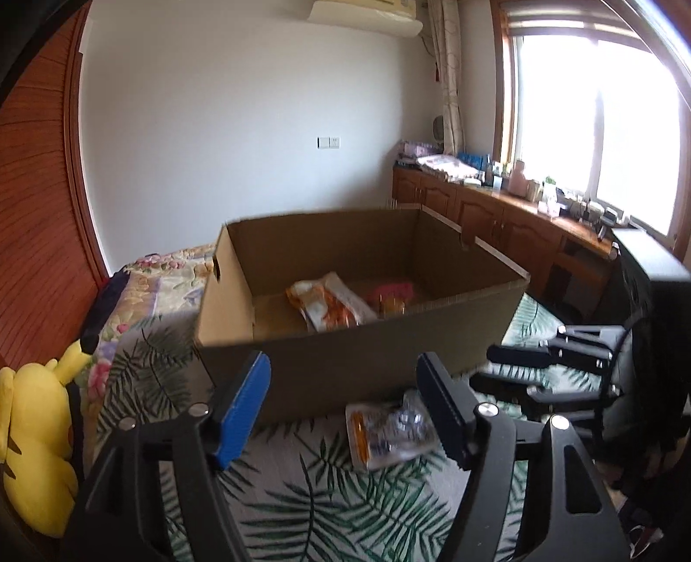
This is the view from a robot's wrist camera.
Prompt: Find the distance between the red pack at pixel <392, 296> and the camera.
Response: about 0.318m

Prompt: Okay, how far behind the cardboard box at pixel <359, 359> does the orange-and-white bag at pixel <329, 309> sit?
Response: about 0.126m

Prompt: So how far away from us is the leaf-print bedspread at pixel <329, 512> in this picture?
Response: about 0.153m

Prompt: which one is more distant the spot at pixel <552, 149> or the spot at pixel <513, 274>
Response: the spot at pixel <552, 149>

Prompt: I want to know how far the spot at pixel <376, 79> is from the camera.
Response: about 1.669m

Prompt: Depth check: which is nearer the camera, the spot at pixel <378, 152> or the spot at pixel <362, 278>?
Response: the spot at pixel <362, 278>

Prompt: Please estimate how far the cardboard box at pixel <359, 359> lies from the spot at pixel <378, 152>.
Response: about 2.160m

